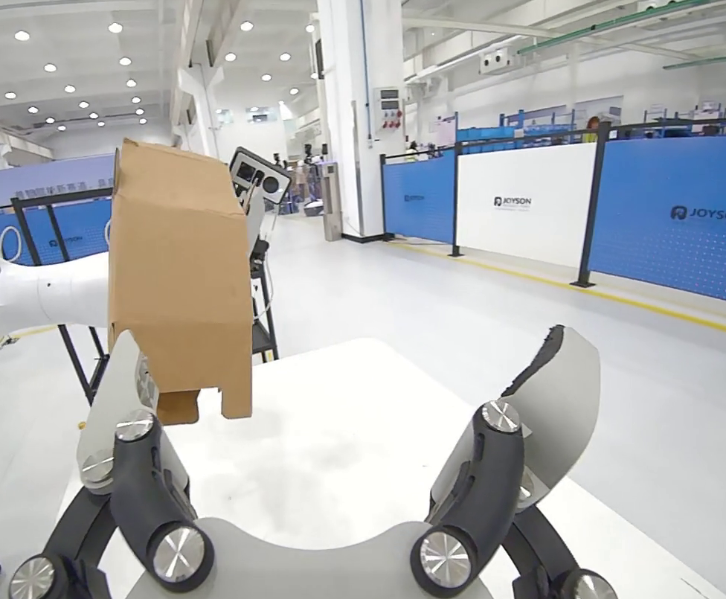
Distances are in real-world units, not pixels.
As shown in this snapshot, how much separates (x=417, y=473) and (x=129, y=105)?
257.12 inches

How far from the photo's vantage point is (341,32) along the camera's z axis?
3952mm

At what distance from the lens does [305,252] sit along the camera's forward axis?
4.550 metres

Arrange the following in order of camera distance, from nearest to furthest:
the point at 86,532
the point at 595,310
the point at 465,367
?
the point at 86,532, the point at 465,367, the point at 595,310

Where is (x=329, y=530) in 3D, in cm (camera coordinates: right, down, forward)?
(-4.0, 25.4, 37.5)

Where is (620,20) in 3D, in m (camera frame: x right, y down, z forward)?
(2.724, -2.938, 3.823)

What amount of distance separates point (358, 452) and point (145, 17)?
598.7 centimetres

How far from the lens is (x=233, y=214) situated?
0.760 ft

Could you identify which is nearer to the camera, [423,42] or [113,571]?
[113,571]

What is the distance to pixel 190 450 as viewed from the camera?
0.498 m

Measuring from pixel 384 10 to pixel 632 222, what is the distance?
3504 millimetres

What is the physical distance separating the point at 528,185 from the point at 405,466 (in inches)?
127.55

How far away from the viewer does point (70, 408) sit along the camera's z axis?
1.591 m

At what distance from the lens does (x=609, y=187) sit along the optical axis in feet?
8.553

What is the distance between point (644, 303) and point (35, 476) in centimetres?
342.3

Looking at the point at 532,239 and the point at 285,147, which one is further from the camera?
the point at 285,147

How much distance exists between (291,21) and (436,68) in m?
2.183

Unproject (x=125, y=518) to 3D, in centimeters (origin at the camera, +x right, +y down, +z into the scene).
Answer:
(-4.6, 4.2, 6.2)

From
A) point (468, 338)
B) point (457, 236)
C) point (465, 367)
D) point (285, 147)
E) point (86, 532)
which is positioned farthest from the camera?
point (285, 147)

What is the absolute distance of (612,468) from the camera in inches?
47.80

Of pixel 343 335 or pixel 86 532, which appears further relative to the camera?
pixel 343 335

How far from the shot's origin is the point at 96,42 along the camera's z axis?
429.8 cm

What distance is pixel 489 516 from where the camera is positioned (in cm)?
6.5
